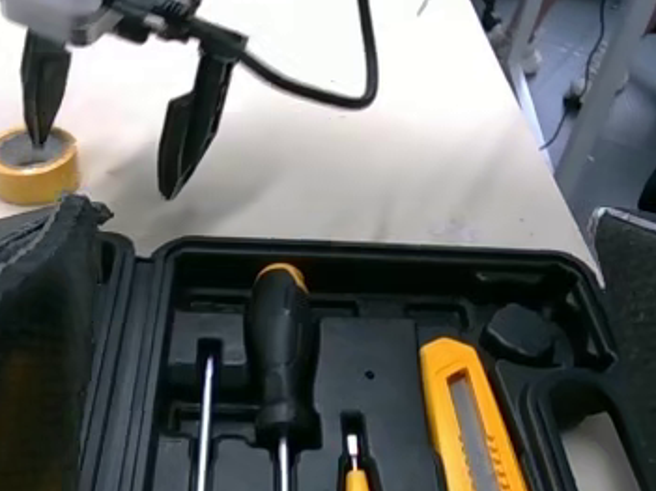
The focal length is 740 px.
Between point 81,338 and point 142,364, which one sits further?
point 142,364

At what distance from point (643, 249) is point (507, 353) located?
9.05 inches

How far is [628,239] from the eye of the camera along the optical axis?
0.092 metres

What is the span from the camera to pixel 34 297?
0.069 meters

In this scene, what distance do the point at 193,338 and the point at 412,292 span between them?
10.4 centimetres

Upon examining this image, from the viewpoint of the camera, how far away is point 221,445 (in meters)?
0.253

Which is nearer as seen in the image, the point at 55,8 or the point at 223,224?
the point at 55,8

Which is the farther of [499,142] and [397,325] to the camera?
[499,142]

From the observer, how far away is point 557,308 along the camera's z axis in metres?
0.336

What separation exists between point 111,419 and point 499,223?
24.8 cm

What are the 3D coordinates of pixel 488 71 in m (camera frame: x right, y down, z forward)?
(0.125, -0.135, 0.586)

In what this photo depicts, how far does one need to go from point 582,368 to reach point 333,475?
11.3cm

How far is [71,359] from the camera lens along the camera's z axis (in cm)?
7.9

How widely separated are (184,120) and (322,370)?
14.2cm

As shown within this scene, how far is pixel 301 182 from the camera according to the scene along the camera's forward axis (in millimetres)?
432

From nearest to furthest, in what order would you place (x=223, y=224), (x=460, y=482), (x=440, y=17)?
(x=460, y=482)
(x=223, y=224)
(x=440, y=17)

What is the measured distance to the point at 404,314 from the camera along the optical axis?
0.333 meters

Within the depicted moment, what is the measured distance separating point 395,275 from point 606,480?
0.393 feet

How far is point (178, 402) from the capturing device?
10.64 inches

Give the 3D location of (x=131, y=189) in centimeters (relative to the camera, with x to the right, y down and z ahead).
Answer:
(-10.8, -3.1, 40.3)

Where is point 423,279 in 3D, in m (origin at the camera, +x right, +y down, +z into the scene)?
(0.042, 0.015, 0.331)

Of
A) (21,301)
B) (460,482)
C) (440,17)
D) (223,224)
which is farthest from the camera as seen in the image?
(440,17)

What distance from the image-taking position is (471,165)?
0.470 m
